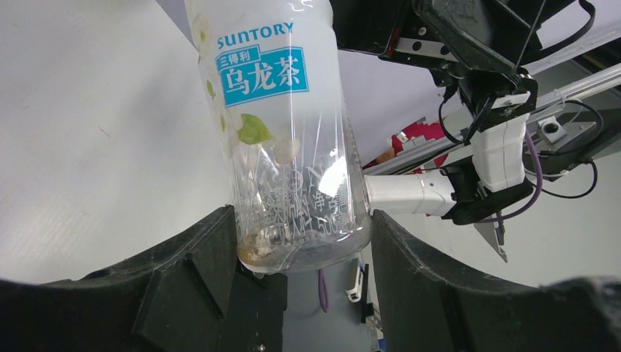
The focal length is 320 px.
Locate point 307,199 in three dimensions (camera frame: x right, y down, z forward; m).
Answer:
(-0.003, 0.008, 0.122)

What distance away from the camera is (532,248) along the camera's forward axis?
2.094 meters

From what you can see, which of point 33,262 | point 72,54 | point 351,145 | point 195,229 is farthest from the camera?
point 72,54

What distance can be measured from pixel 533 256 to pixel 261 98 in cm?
249.1

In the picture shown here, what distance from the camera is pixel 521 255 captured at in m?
2.100

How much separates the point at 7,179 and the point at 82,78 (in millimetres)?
142

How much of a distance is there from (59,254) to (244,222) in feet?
0.722

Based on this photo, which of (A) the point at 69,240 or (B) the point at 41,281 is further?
(A) the point at 69,240

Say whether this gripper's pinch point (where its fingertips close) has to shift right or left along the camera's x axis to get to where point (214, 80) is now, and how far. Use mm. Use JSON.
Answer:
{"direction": "left", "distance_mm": 35}

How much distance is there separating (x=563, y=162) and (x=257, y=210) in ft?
2.322

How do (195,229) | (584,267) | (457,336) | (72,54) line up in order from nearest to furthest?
1. (457,336)
2. (195,229)
3. (72,54)
4. (584,267)

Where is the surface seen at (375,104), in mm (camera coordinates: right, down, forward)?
(150, -186, 788)

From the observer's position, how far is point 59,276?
0.245m

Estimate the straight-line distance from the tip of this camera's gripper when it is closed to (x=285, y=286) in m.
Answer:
0.418

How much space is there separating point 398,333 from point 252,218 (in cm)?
6.5

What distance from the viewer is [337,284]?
29.59 inches

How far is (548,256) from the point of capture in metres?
2.032

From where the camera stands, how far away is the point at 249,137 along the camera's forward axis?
4.79 inches

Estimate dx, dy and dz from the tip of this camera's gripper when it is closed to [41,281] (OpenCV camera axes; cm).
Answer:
(-19.8, 5.9, 8.4)

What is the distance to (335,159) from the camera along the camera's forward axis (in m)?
0.126

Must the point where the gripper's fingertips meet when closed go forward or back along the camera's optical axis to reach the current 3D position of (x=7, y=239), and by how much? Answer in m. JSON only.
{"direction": "forward", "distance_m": 0.076}

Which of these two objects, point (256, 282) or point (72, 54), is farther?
point (256, 282)

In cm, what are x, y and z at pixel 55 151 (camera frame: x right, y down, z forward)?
(-23.0, -2.5, 27.9)

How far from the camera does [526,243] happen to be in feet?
6.969

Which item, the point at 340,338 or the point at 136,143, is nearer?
the point at 136,143

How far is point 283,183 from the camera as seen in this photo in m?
0.121

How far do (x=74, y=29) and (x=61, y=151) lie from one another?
15.8 centimetres
